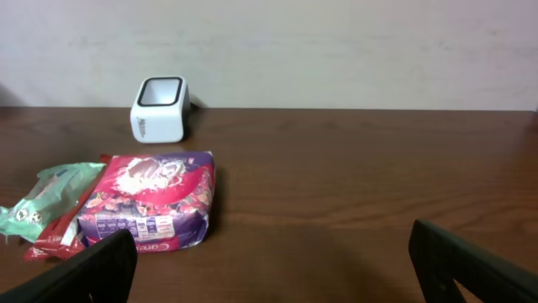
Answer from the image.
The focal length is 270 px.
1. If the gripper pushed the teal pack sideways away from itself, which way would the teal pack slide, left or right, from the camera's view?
left
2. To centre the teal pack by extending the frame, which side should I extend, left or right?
left
